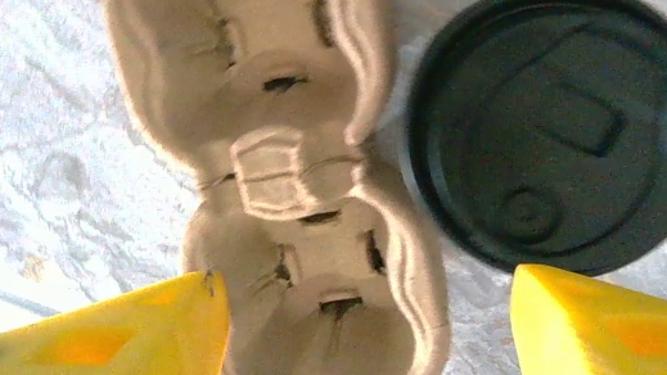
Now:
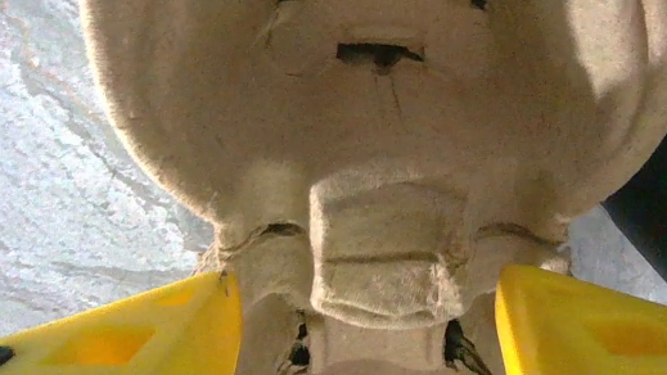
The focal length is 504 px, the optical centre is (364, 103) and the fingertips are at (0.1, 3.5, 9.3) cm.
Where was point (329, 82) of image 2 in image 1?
[257, 102]
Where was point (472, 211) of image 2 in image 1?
[308, 147]
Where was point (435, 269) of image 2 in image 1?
[293, 179]
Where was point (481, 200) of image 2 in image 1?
[321, 143]
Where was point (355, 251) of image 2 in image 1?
[254, 175]
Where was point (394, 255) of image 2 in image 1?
[272, 175]
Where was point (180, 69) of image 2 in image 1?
[164, 103]
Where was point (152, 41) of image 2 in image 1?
[149, 92]
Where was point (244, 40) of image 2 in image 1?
[207, 88]
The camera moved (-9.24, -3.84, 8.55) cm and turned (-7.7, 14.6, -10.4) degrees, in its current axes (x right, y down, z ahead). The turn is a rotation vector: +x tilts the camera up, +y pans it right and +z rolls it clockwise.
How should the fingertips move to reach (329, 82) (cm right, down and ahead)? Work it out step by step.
Match in image 1: (257, 102)
Lens distortion: small
Without the rotation = (257, 102) rotated by (7.7, -14.6, 10.4) degrees = (119, -4)
Disparity in x = 119 - 329 = -210 px
Pixels from centre = 119 - 364 = -245 px
Depth = (focal length * move right - pixels from centre * move ahead) / disparity = (504 * (-9.24) - (-245) * 8.55) / (-210) = (-4656.96 - (-2094.75)) / (-210) = -2562.21 / (-210) = 12.2 cm
Right of the camera = (x - centre x) * depth / focal length = (329 - 364) * 12.2 / 504 = -0.8 cm
Down from the camera = (y - centre y) * depth / focal length = (82 - 103) * 12.2 / 504 = -0.5 cm
Offset = (right, down, depth) - fingertips = (-0.8, -0.5, 12.2) - (0.1, 3.5, 9.3) = (-0.9, -4.0, 2.9) cm
Between the fingers? no
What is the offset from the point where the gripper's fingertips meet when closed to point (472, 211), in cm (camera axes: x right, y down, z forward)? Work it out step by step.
Match in image 1: (308, 147)
Lens distortion: small
Without the rotation = (308, 147) rotated by (7.7, -14.6, 10.4) degrees = (171, 56)
Disparity in x = 171 - 472 = -301 px
Pixels from centre = 171 - 364 = -193 px
Depth = (focal length * move right - pixels from centre * move ahead) / disparity = (504 * (-9.24) - (-193) * 8.55) / (-301) = (-4656.96 - (-1650.15)) / (-301) = -3006.81 / (-301) = 10.0 cm
Right of the camera = (x - centre x) * depth / focal length = (472 - 364) * 10.0 / 504 = 2.1 cm
Down from the camera = (y - centre y) * depth / focal length = (211 - 103) * 10.0 / 504 = 2.1 cm
Offset = (right, down, depth) - fingertips = (2.1, 2.1, 10.0) - (0.1, 3.5, 9.3) = (2.0, -1.4, 0.7) cm
Between the fingers? maybe
